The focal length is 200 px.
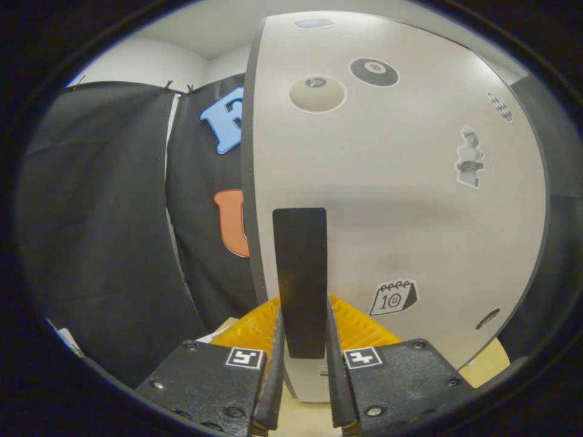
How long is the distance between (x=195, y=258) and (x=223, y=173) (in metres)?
0.489

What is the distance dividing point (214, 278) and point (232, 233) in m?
0.281

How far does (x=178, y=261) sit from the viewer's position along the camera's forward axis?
2.931 feet

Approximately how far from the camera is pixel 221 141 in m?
0.798

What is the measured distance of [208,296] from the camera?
0.882m

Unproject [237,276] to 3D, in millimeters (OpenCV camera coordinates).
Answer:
(-256, 308, 852)

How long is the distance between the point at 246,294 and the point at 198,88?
1344 millimetres

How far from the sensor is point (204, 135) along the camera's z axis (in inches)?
32.02

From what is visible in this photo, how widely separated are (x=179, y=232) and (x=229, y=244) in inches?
11.71

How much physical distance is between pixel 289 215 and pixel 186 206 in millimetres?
901

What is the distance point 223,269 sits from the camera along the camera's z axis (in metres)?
0.855

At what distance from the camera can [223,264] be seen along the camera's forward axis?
2.804 feet

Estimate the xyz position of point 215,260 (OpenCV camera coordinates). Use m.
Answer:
(-0.362, 0.227, 0.857)

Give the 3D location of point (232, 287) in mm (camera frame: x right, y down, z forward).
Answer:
(-284, 379, 853)

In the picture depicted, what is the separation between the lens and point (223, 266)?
85.5cm

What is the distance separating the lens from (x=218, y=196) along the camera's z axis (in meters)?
0.834

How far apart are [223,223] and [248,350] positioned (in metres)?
0.829

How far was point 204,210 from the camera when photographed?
843mm
